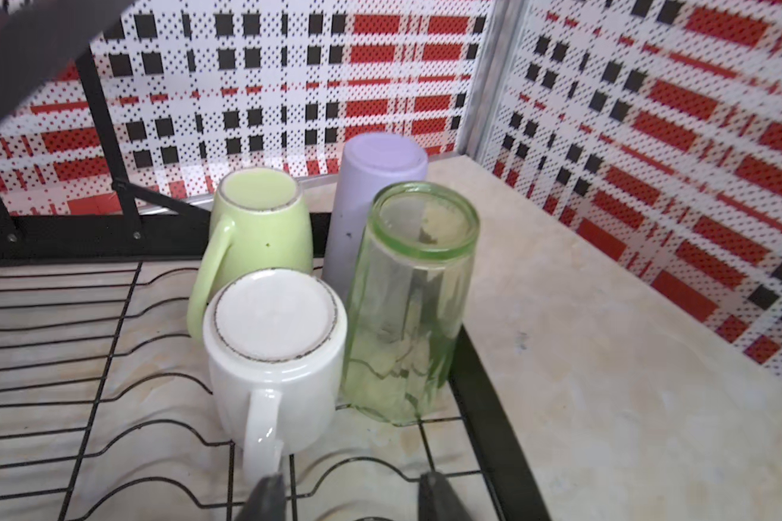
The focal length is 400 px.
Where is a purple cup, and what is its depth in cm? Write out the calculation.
Location: (381, 159)
Edge pixels: (324, 253), (401, 136)
Size in pixels = sqrt((401 - 324)**2 + (253 - 136)**2) = 140 px
Real size ~ 10.4 cm
Distance = focal length * real size / size in pixels = 400 * 10.4 / 140 = 29.7 cm
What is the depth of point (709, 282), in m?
0.460
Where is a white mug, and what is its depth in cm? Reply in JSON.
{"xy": [275, 372], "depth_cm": 20.6}
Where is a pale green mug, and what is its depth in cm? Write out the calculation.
Location: (260, 223)
Edge pixels: (206, 247), (312, 272)
Size in pixels = sqrt((312 - 206)**2 + (272 - 247)**2) = 109 px
Real size ~ 7.7 cm
Distance = focal length * real size / size in pixels = 400 * 7.7 / 109 = 28.3 cm
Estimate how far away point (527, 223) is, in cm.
53.0
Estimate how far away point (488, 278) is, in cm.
44.4
